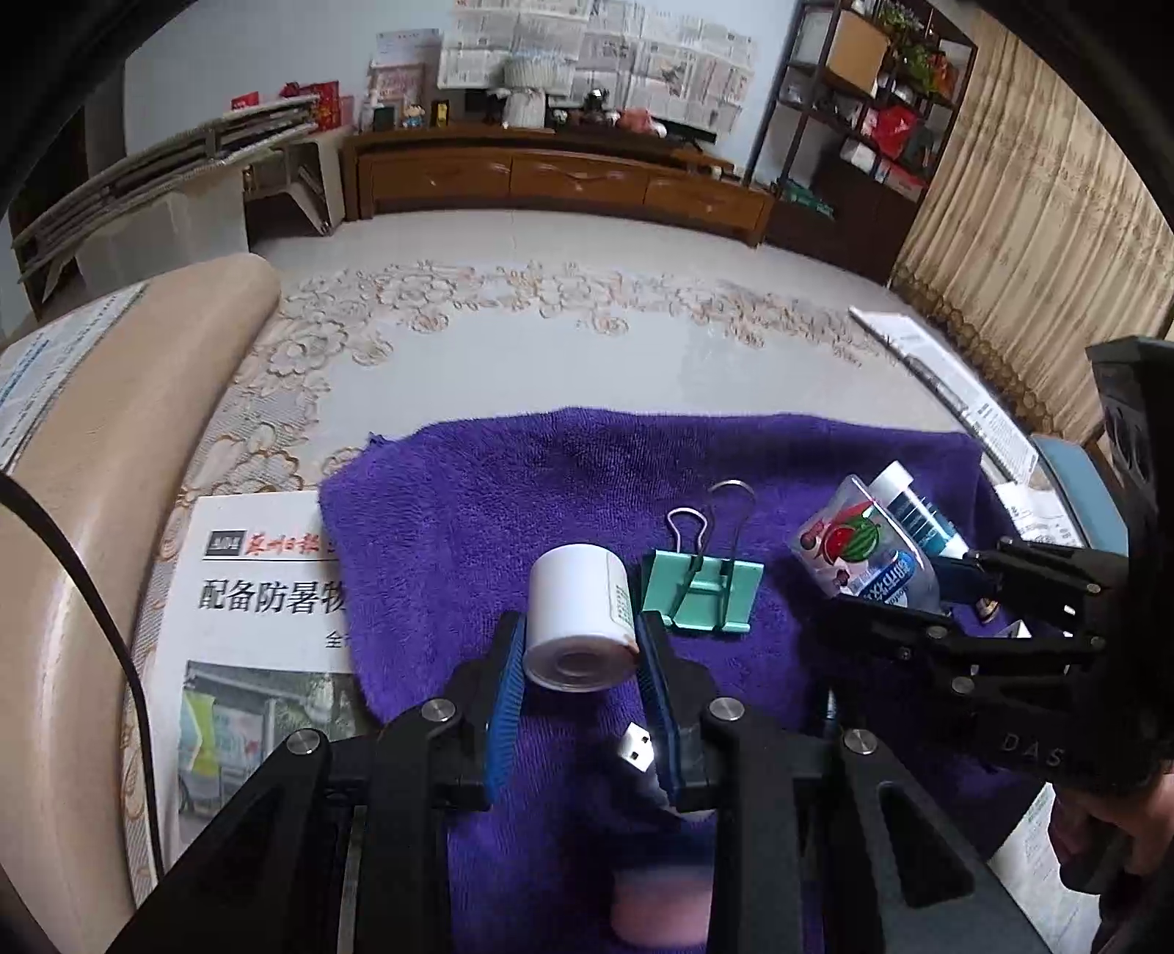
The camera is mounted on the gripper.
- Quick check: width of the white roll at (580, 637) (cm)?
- 2.6 centimetres.
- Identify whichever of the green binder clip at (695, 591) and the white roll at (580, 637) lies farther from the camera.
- The green binder clip.
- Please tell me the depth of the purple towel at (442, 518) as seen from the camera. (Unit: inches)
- 5.3 inches.
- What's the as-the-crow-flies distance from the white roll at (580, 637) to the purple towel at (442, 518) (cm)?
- 6.1 centimetres.
